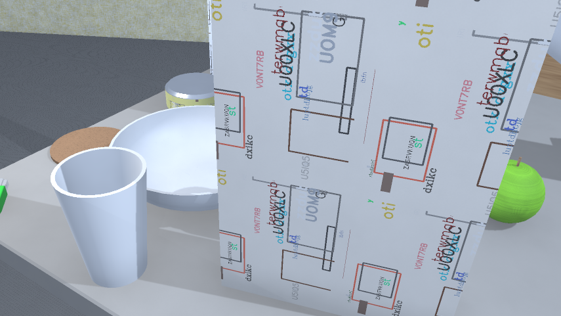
Q1. I want to know how far the cup @ column 106, row 216 is from the camera. (in millimeters)
A1. 354mm

Q2. I want to know how far point column 382, row 230 is from the camera. (in millimeters)
A2. 332mm

Q3. I want to know how far point column 164, row 309 is from the camera. (in millimeters)
A3. 387mm

Q4. I want to know how far the can @ column 190, row 90 is from the camera. (in millimeters)
A4. 657mm

Q5. I want to know how far point column 529, row 179 is from the camera. (in millimeters)
A5. 463mm

